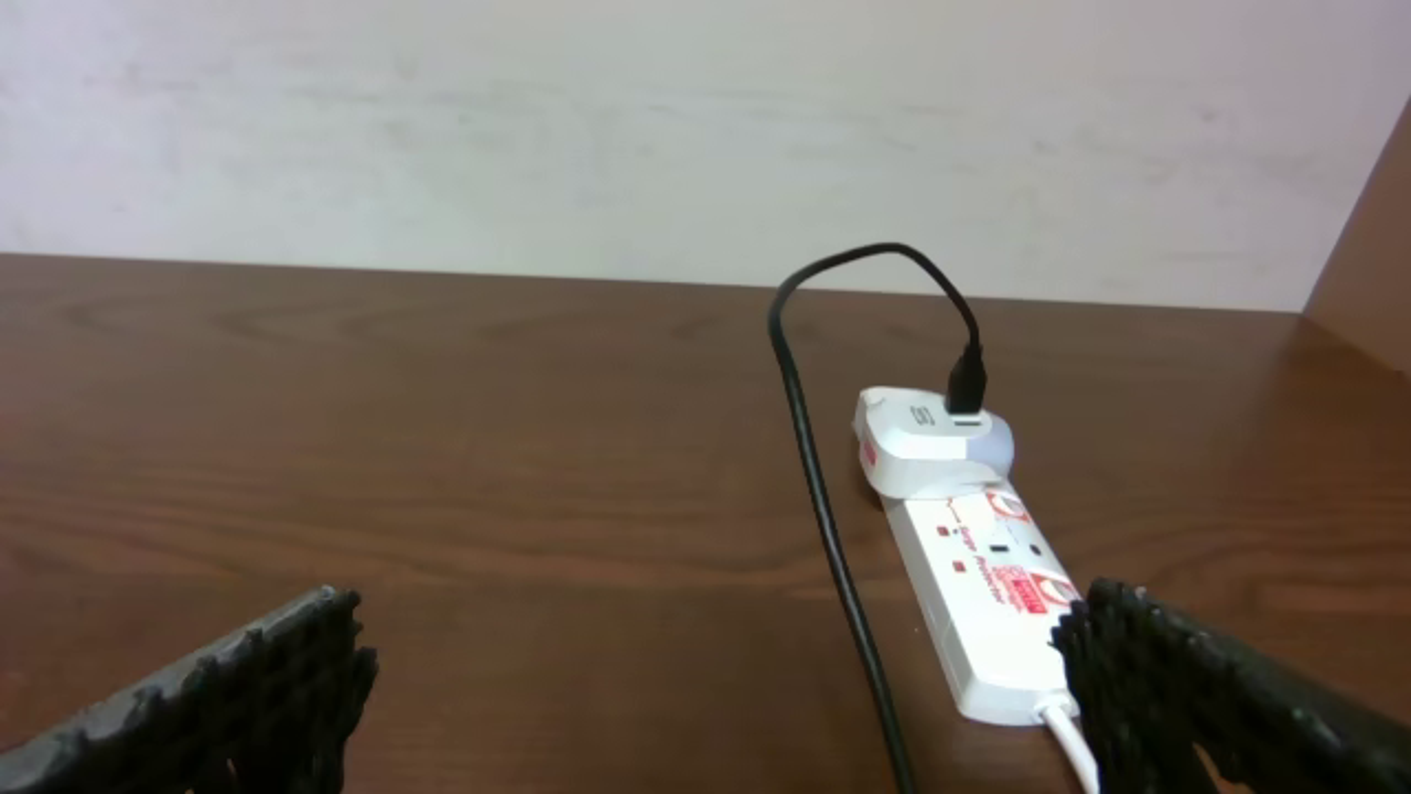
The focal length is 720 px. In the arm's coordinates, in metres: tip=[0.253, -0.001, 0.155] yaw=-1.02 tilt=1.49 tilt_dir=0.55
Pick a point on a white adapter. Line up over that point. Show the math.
White adapter: pixel (927, 431)
Where the gripper would land: below the picture
Error right in the picture ~ 0.110 m
Error up in the picture ~ 0.223 m
Picture right, in the arm's axes = (cos(yaw), sin(yaw)) = (cos(-1.02), sin(-1.02)) = (0.523, -0.852)
Picture up, in the arm's axes = (-sin(yaw), cos(yaw)) = (0.852, 0.523)
Move = error right * picture right + error up * picture up = 0.110 * (0.523, -0.852) + 0.223 * (0.852, 0.523) = (0.248, 0.023) m
Goal = tip + move = (0.253, -0.001) + (0.248, 0.023) = (0.501, 0.022) m
Length of the move = sqrt(0.248**2 + 0.023**2) = 0.249 m
Already lined up (within 0.02 m)? 0.249 >= 0.02, so no
